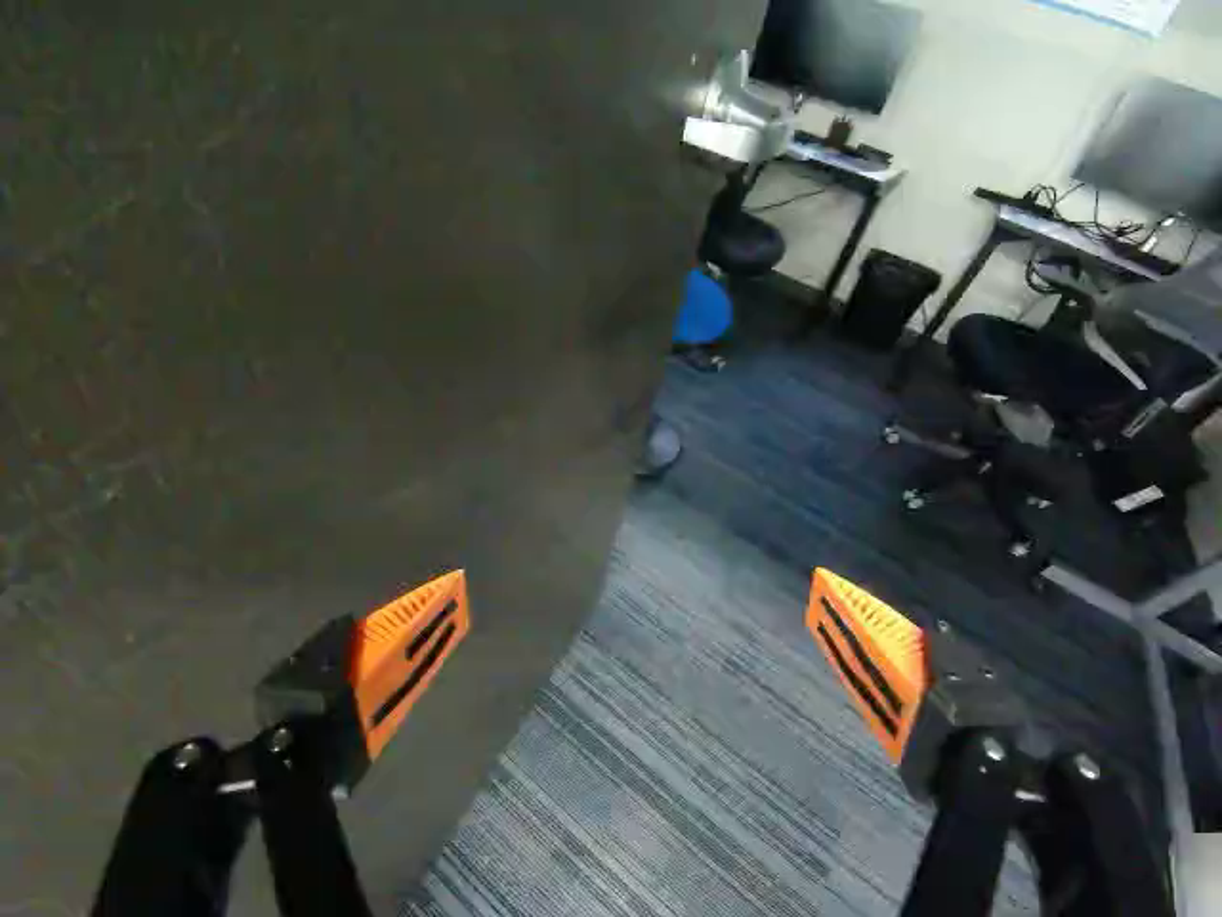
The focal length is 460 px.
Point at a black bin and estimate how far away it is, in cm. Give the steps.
Position in the image: (888, 300)
Edge pixels: (854, 290), (913, 313)
Size in pixels = √((913 - 854)² + (313 - 290)²) = 63 px
Physical size ≈ 31.3 cm
Depth = focal length · physical size / size in pixels = 460 · 31.3 / 63 = 228.5 cm
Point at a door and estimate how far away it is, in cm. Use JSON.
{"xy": [344, 289], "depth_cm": 16.4}
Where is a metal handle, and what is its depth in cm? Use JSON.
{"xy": [743, 107], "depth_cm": 34.9}
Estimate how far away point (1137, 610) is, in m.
1.329
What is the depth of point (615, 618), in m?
1.143
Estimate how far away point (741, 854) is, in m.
0.862
